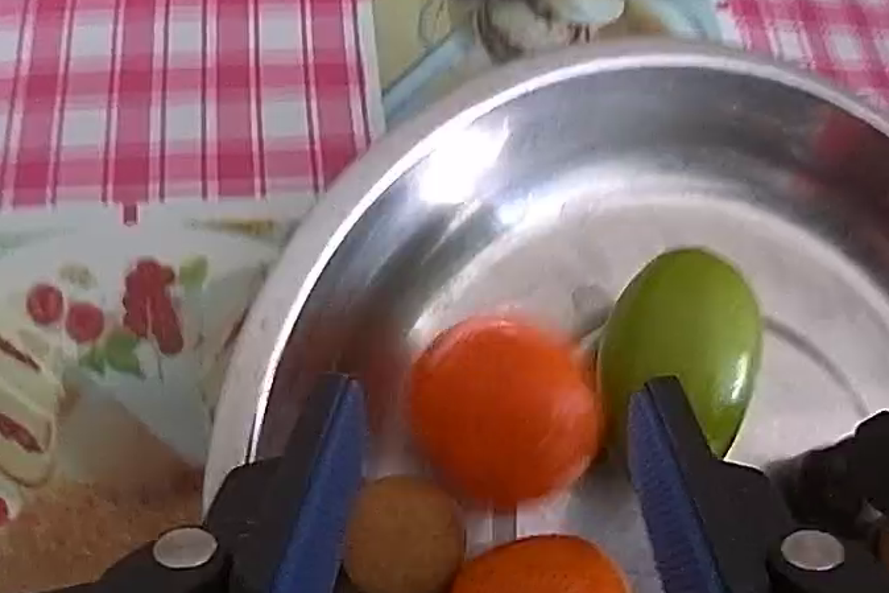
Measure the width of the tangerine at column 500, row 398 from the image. 1.4 in
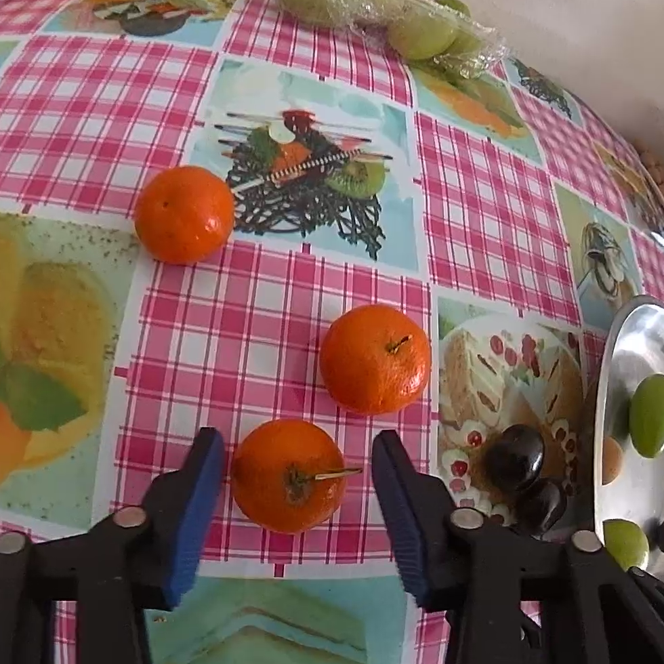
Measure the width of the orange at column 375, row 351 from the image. 1.6 in
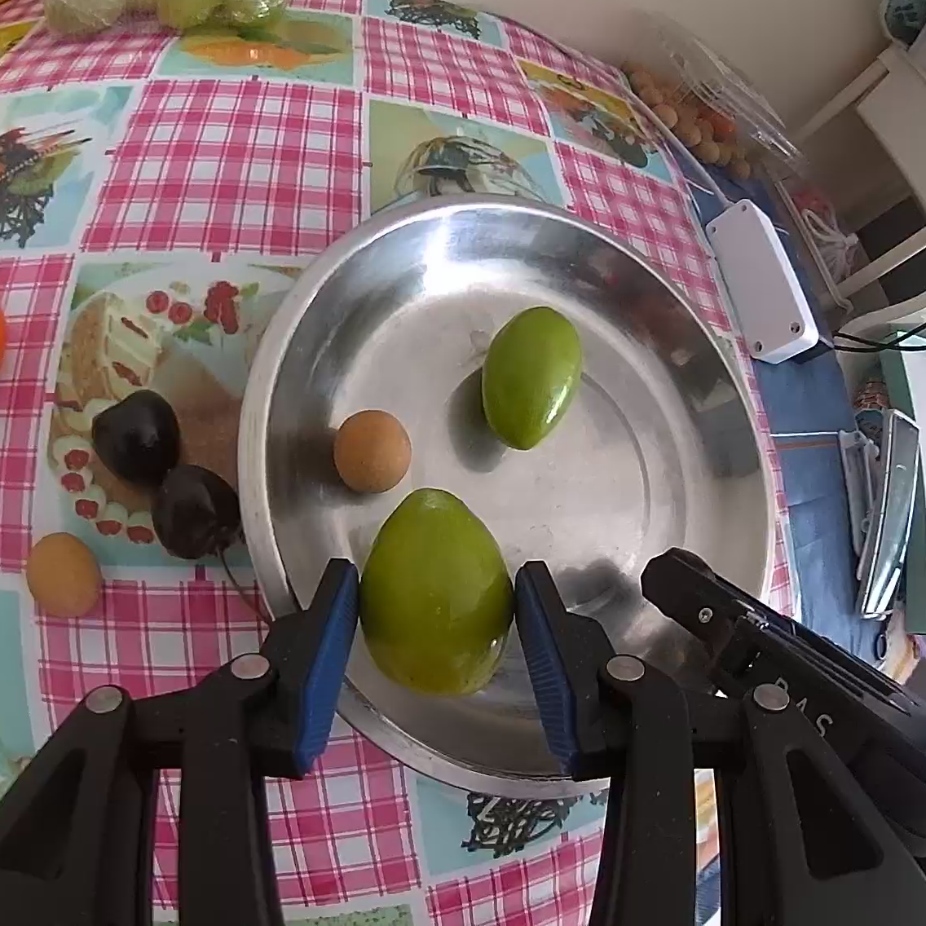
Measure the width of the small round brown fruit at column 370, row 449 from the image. 1.0 in
